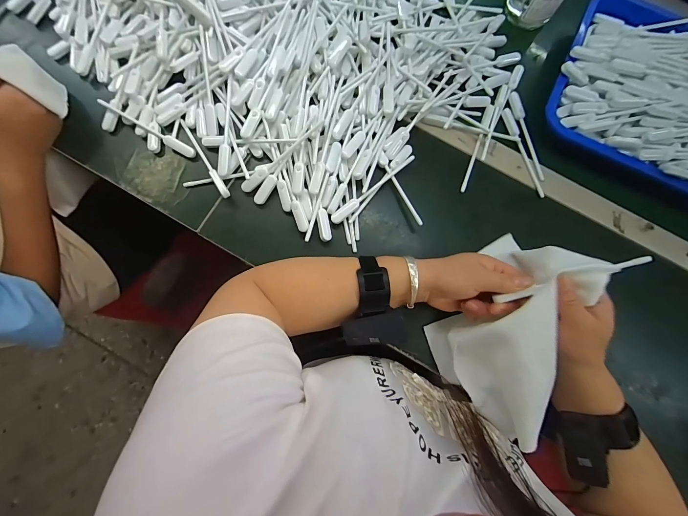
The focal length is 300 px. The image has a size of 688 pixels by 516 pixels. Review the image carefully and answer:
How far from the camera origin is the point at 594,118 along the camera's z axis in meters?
0.413

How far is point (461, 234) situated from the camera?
423 mm

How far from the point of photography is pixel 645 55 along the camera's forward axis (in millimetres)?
417

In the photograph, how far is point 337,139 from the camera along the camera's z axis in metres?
0.415

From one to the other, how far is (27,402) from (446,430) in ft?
5.078

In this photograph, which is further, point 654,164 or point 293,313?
point 654,164

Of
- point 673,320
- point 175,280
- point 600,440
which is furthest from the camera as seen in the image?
point 175,280

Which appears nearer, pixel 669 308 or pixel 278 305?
pixel 278 305

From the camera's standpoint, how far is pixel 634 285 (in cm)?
42.2

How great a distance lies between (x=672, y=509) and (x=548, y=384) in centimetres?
17.7

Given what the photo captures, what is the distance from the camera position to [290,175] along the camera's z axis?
41.1 centimetres

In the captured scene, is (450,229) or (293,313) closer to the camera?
(293,313)

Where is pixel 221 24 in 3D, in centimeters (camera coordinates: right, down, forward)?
(-16.5, -31.5, 40.4)

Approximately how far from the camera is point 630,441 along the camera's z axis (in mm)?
303

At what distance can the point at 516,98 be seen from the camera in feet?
1.492

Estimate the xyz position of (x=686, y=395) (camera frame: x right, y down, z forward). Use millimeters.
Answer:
(448, 180, 391)

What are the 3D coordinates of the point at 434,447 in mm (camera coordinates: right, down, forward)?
(80, 168, 265)

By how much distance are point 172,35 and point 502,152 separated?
0.495 m

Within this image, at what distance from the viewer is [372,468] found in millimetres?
202

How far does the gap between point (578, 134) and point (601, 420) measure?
35.7 centimetres

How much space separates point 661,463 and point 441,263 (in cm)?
31.0

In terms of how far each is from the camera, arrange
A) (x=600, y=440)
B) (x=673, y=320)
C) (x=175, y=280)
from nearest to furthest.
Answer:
(x=600, y=440) < (x=673, y=320) < (x=175, y=280)

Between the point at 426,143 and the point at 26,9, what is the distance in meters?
0.642
